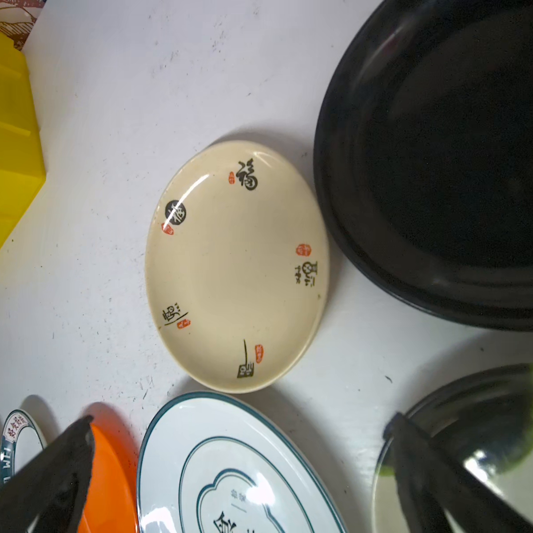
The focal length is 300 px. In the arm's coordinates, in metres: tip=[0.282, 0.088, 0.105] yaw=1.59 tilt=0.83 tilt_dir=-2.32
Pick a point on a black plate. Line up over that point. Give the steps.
Black plate: at (501, 161)
Spot straight below the gripper: (343, 368)
Gap right in the picture ≈ 0.072 m
Gap up in the picture ≈ 0.091 m
Picture right, in the arm's axes = (cos(yaw), sin(yaw)) = (cos(1.59), sin(1.59)) = (-0.019, 1.000)
Picture up, in the arm's axes = (-sin(yaw), cos(yaw)) = (-1.000, -0.019)
Move = gap right × picture right + gap up × picture up = 0.072 × (-0.019, 1.000) + 0.091 × (-1.000, -0.019) = (-0.092, 0.070) m
New position = tip + move = (0.282, 0.088) + (-0.092, 0.070) = (0.190, 0.158) m
Length of the move = √((-0.092)² + 0.070²) = 0.116 m
Lined up before moving (within 0.02 m)? 0.116 ≥ 0.02, so no
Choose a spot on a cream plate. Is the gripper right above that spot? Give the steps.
Cream plate: at (234, 276)
Spot straight below the gripper: (343, 368)
Gap right in the picture ≈ -0.073 m
Gap up in the picture ≈ 0.048 m
Picture right, in the arm's axes = (cos(yaw), sin(yaw)) = (cos(1.59), sin(1.59)) = (-0.019, 1.000)
Picture up, in the arm's axes = (-sin(yaw), cos(yaw)) = (-1.000, -0.019)
Move = gap right × picture right + gap up × picture up = -0.073 × (-0.019, 1.000) + 0.048 × (-1.000, -0.019) = (-0.047, -0.074) m
New position = tip + move = (0.282, 0.088) + (-0.047, -0.074) = (0.235, 0.014) m
Length of the move = √((-0.047)² + (-0.074)²) = 0.088 m
Lined up (within 0.02 m)? 0.088 ≥ 0.02, so no
